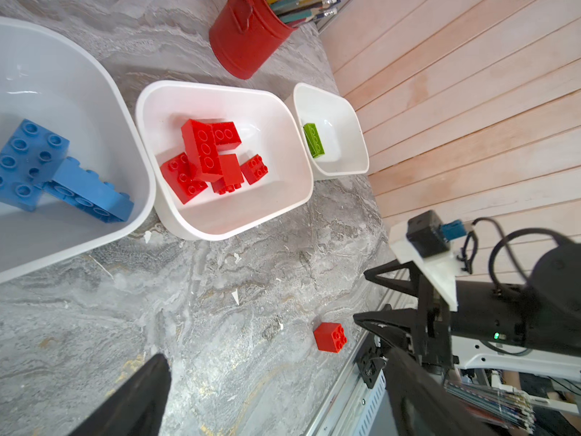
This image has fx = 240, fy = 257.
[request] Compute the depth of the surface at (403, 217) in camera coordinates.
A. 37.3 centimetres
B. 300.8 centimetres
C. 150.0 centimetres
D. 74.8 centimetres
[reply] D
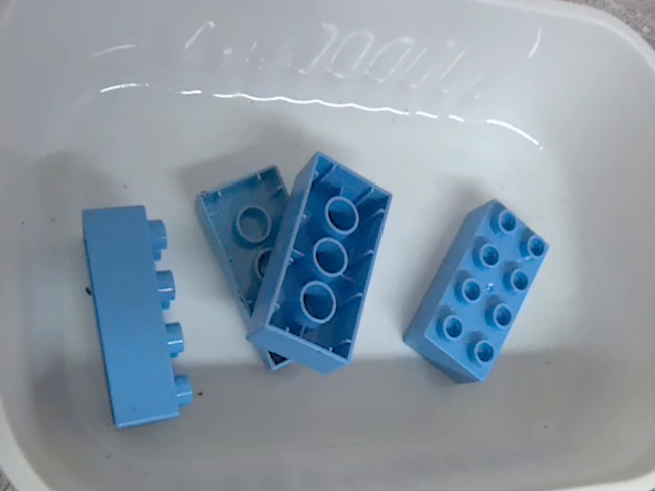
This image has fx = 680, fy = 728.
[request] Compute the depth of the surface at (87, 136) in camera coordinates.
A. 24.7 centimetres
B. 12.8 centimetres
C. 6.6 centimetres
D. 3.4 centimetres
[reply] A
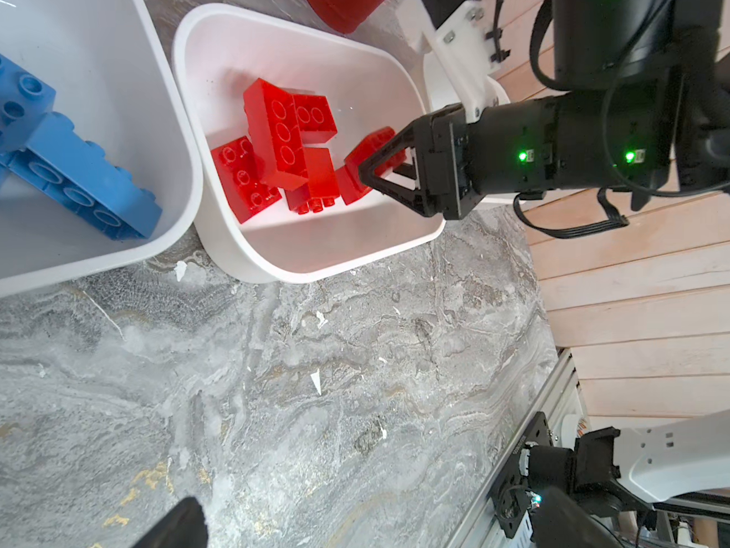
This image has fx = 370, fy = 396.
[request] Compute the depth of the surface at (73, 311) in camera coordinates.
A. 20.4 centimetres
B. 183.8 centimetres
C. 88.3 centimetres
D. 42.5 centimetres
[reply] A
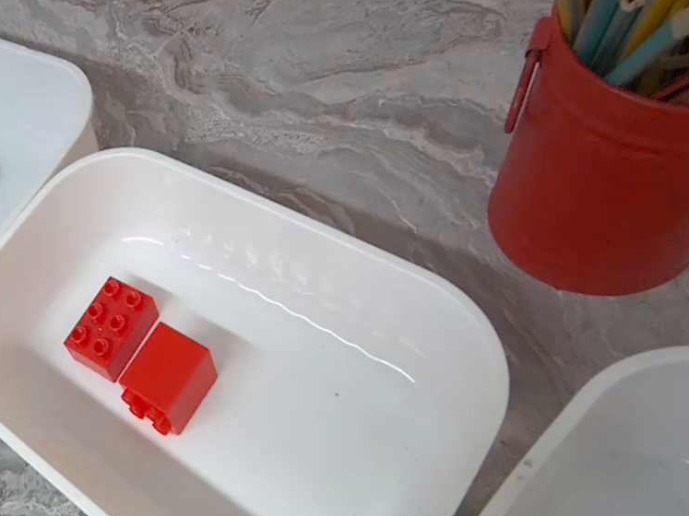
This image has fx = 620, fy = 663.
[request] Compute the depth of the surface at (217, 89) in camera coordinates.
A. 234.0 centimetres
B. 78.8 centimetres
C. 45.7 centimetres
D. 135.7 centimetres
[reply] C
